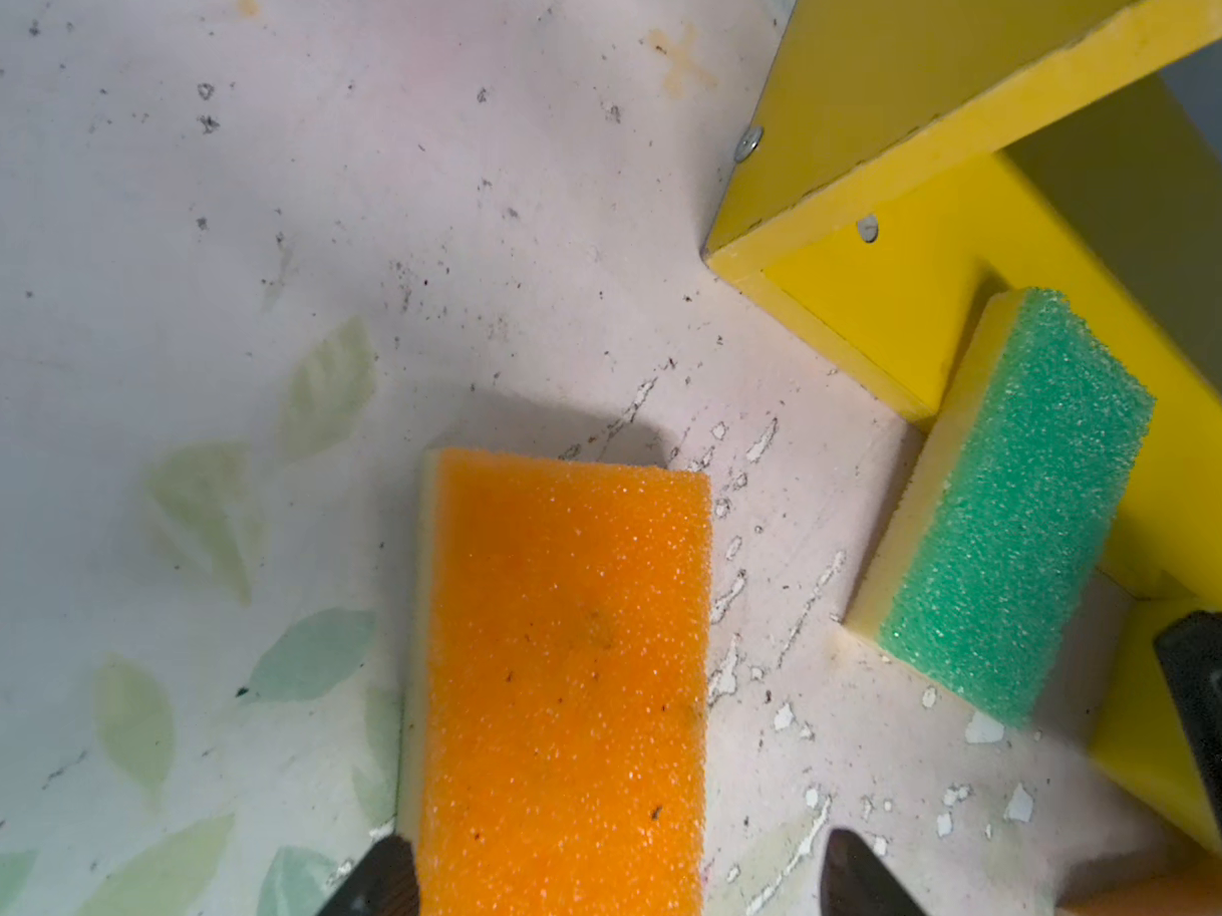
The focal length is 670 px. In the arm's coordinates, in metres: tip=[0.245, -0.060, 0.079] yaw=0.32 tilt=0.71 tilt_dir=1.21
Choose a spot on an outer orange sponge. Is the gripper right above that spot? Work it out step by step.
Outer orange sponge: pixel (553, 720)
Going straight down, the gripper lands at: (481, 750)
Gap right in the picture ≈ 0.016 m
Gap up in the picture ≈ 0.003 m
Picture right, in the arm's axes = (cos(yaw), sin(yaw)) = (cos(0.32), sin(0.32)) = (0.949, 0.315)
Picture up, in the arm's axes = (-sin(yaw), cos(yaw)) = (-0.315, 0.949)
Move = gap right * picture right + gap up * picture up = 0.016 * (0.949, 0.315) + 0.003 * (-0.315, 0.949) = (0.014, 0.008) m
Goal = tip + move = (0.245, -0.060) + (0.014, 0.008) = (0.259, -0.052) m
Distance to move = sqrt(0.014^2 + 0.008^2) = 0.016 m
Lined up (within 0.02 m)? 0.016 < 0.02, so yes
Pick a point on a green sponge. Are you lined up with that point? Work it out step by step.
Green sponge: pixel (994, 536)
Going straight down, the gripper lands at: (481, 750)
Gap right in the picture ≈ 0.144 m
Gap up in the picture ≈ 0.040 m
Picture right, in the arm's axes = (cos(yaw), sin(yaw)) = (cos(0.32), sin(0.32)) = (0.949, 0.315)
Picture up, in the arm's axes = (-sin(yaw), cos(yaw)) = (-0.315, 0.949)
Move = gap right * picture right + gap up * picture up = 0.144 * (0.949, 0.315) + 0.040 * (-0.315, 0.949) = (0.124, 0.083) m
Goal = tip + move = (0.245, -0.060) + (0.124, 0.083) = (0.369, 0.023) m
Distance to move = sqrt(0.124^2 + 0.083^2) = 0.149 m
Lined up (within 0.02 m)? 0.149 >= 0.02, so no
